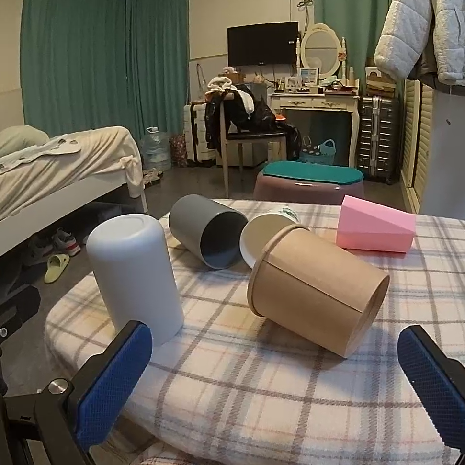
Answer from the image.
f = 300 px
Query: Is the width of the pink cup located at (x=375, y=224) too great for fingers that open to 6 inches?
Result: no
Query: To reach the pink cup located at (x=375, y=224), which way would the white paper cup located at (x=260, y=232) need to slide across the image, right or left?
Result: right
